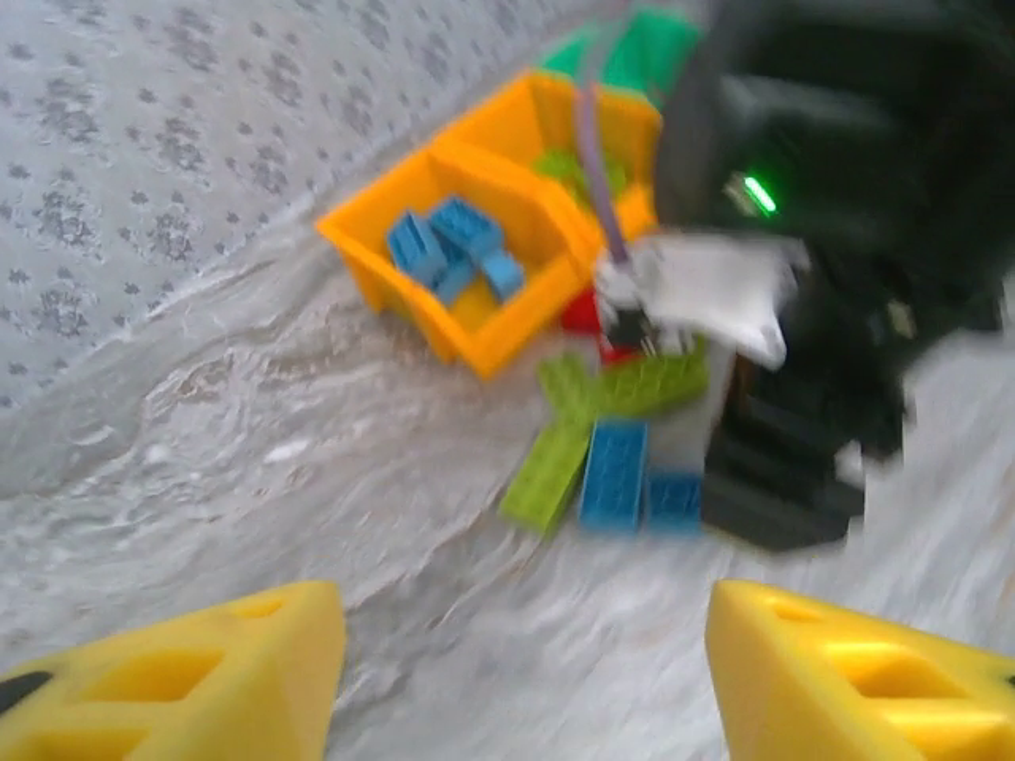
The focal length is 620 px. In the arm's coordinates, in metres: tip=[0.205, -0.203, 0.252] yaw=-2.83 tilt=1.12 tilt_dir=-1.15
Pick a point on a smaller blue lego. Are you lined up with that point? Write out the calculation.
Smaller blue lego: pixel (671, 490)
Going straight down, the gripper lands: below the picture
Error right in the picture ≈ 0.031 m
Error up in the picture ≈ 0.134 m
Picture right, in the arm's axes = (cos(yaw), sin(yaw)) = (cos(-2.83), sin(-2.83)) = (-0.952, -0.307)
Picture up, in the arm's axes = (-sin(yaw), cos(yaw)) = (0.307, -0.952)
Move = error right × picture right + error up × picture up = 0.031 × (-0.952, -0.307) + 0.134 × (0.307, -0.952) = (0.012, -0.137) m
Goal = tip + move = (0.205, -0.203) + (0.012, -0.137) = (0.217, -0.340) m
Distance to move = √(0.012² + (-0.137)²) = 0.138 m
Lined up (within 0.02 m)? 0.138 ≥ 0.02, so no
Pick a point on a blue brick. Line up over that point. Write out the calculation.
Blue brick: pixel (614, 468)
Going straight down, the gripper lands: below the picture
Error right in the picture ≈ 0.000 m
Error up in the picture ≈ 0.151 m
Picture right, in the arm's axes = (cos(yaw), sin(yaw)) = (cos(-2.83), sin(-2.83)) = (-0.952, -0.307)
Picture up, in the arm's axes = (-sin(yaw), cos(yaw)) = (0.307, -0.952)
Move = error right × picture right + error up × picture up = 0.000 × (-0.952, -0.307) + 0.151 × (0.307, -0.952) = (0.046, -0.144) m
Goal = tip + move = (0.205, -0.203) + (0.046, -0.144) = (0.251, -0.347) m
Distance to move = √(0.046² + (-0.144)²) = 0.151 m
Lined up before moving (within 0.02 m)? 0.151 ≥ 0.02, so no
